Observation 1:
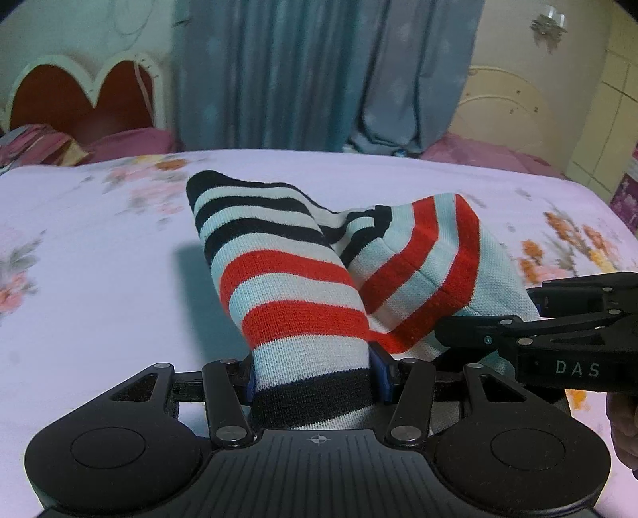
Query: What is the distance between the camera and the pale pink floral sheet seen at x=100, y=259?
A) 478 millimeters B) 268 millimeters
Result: B) 268 millimeters
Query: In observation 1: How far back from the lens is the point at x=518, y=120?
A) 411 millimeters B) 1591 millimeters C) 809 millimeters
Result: B) 1591 millimeters
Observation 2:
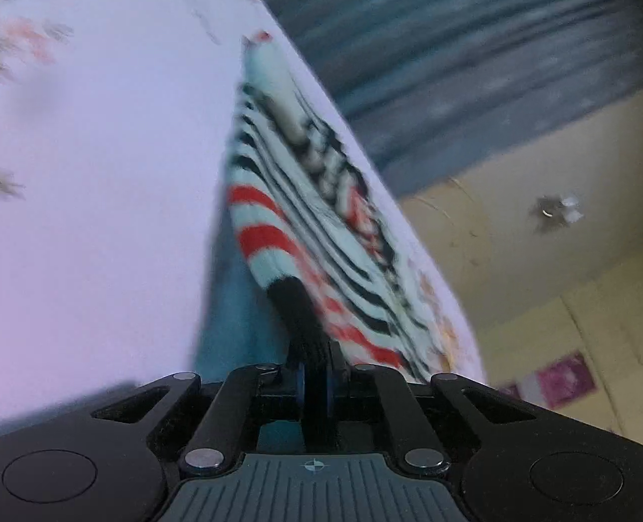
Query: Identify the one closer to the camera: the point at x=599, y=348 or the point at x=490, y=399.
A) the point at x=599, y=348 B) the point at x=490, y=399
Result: B) the point at x=490, y=399
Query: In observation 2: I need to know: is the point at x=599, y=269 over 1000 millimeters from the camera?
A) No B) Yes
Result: B) Yes
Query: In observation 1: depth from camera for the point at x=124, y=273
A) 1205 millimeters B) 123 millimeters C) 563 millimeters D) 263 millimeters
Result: D) 263 millimeters
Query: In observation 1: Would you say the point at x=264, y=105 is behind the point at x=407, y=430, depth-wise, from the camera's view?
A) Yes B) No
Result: A) Yes
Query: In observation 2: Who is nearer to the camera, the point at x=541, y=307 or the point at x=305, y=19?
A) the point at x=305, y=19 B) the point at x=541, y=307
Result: A) the point at x=305, y=19
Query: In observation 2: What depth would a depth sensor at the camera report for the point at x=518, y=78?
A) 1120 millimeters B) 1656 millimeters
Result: B) 1656 millimeters
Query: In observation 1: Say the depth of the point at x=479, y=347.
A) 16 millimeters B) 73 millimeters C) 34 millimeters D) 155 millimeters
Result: D) 155 millimeters
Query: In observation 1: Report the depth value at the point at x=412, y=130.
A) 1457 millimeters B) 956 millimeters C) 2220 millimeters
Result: A) 1457 millimeters
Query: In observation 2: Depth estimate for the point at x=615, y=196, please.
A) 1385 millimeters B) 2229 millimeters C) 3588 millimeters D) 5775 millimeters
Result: B) 2229 millimeters
